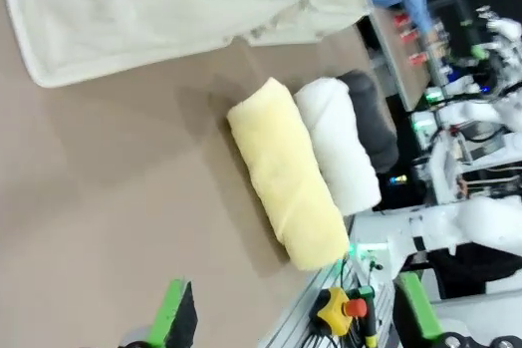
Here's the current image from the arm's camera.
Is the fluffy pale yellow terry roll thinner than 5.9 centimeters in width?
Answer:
nope
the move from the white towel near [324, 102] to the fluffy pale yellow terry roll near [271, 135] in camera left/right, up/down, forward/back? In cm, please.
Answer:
7.0 left, 6.8 down, 13.3 back
